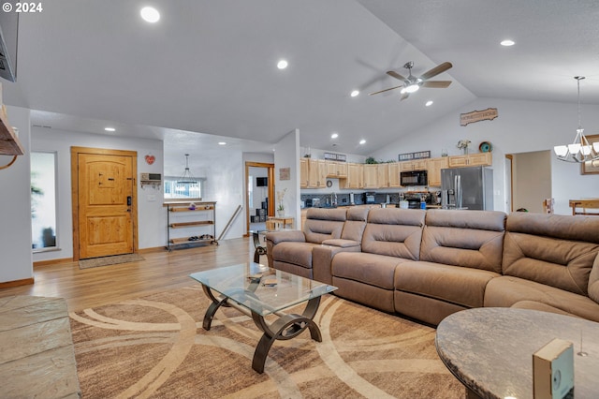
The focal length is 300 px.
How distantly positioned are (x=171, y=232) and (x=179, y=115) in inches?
117

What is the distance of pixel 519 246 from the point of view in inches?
99.6

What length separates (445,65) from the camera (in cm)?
381

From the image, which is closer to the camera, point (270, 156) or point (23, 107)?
point (23, 107)

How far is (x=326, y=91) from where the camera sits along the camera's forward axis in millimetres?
5473

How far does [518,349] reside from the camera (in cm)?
105

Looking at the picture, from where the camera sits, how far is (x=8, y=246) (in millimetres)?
4055

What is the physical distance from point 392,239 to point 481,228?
3.01 feet

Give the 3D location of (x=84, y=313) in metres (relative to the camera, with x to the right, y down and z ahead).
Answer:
(-2.18, 1.15, 3.03)

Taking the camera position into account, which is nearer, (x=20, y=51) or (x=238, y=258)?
(x=20, y=51)

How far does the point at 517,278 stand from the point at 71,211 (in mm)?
6795

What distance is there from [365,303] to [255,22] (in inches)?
135

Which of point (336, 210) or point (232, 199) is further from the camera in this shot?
point (232, 199)

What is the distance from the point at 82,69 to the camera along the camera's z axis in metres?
3.70

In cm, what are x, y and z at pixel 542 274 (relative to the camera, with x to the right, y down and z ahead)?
(185, 58, 228)

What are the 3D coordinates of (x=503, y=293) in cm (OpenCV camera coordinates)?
(144, 67, 212)

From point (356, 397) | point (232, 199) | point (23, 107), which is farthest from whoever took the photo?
point (232, 199)

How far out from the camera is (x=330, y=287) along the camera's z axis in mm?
2449

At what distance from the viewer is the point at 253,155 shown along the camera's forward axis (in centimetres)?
869

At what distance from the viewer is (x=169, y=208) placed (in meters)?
6.73

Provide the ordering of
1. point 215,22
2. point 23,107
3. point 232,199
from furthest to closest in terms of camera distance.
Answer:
point 232,199 > point 23,107 > point 215,22

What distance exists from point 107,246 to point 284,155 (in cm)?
407

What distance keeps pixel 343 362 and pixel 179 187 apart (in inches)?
381
